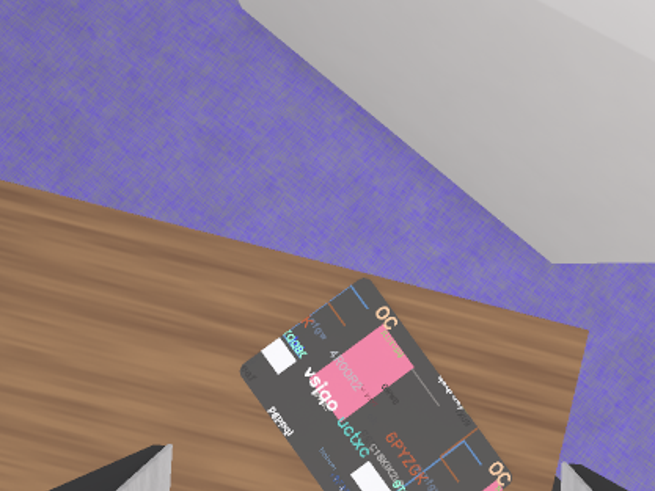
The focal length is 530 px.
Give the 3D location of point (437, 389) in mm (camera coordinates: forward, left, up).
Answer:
(176, -38, -49)

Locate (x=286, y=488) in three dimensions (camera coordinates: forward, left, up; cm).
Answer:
(17.9, 1.3, -8.2)

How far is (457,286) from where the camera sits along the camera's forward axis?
3.030 feet

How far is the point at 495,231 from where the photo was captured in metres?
0.922

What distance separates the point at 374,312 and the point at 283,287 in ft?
0.105

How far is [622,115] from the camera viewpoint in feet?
1.258

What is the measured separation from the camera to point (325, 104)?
953 mm

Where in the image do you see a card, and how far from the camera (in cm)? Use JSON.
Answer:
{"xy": [376, 421], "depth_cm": 17.7}

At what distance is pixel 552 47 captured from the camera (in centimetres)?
37.9

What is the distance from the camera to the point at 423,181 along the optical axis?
935mm

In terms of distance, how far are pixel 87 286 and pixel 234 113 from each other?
821 millimetres

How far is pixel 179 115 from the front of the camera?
3.186ft

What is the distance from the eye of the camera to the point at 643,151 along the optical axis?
15.89 inches
